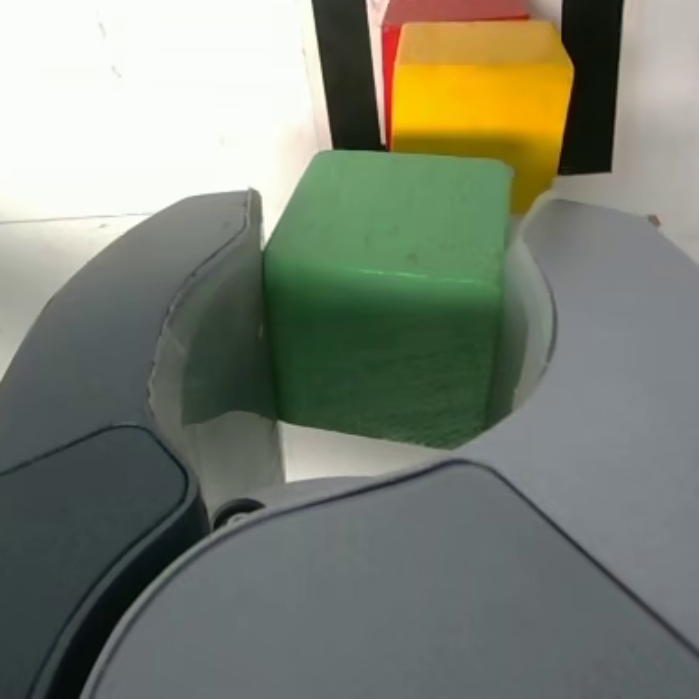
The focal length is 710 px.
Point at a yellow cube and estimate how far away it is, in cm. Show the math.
Location: (478, 87)
Endpoints: (394, 94), (564, 123)
Size in pixels = sqrt((564 - 394)**2 + (123 - 94)**2) = 172 px
Actual size ~ 3.9 cm
Depth = focal length * actual size / size in pixels = 710 * 3.9 / 172 = 16.1 cm
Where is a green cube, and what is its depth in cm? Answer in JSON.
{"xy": [386, 247], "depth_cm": 11.7}
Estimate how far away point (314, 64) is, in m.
0.250
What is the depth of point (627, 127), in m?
0.240
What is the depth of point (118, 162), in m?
0.287
